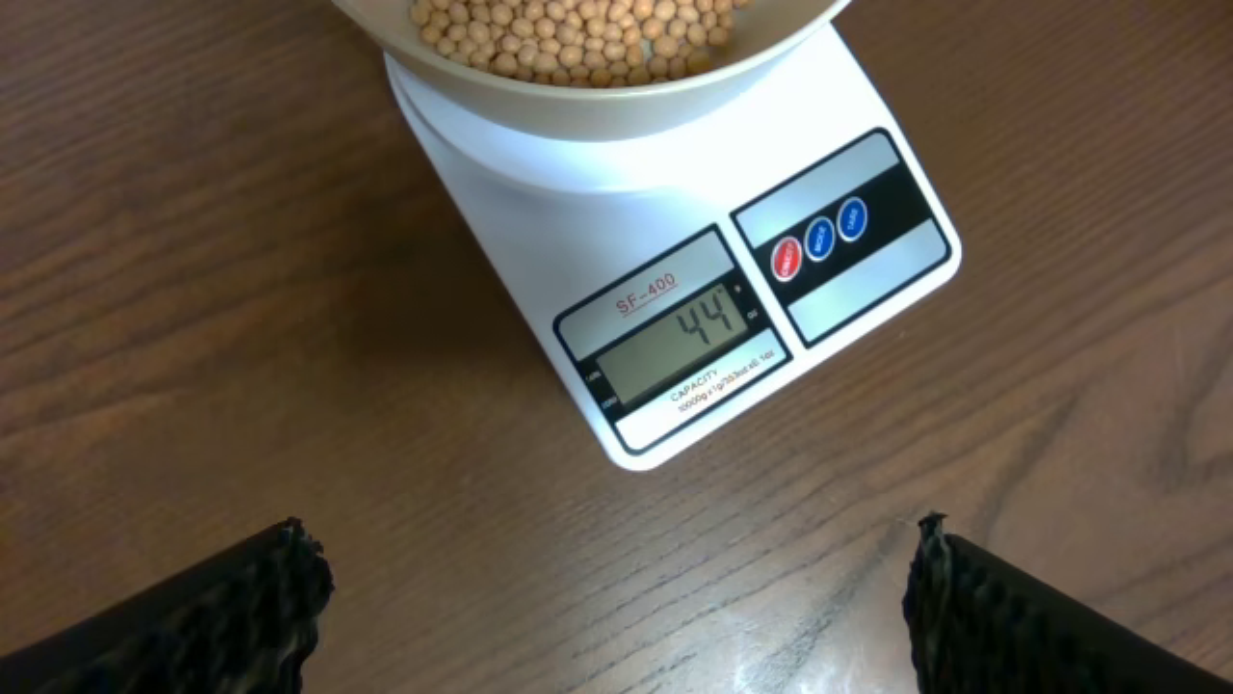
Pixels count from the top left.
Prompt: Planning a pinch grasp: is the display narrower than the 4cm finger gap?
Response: Yes.

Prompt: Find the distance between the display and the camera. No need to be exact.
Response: Close to 22cm.

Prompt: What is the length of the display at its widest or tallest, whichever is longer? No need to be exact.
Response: My estimate is 5cm.

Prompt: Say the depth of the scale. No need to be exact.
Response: About 22cm from the camera.

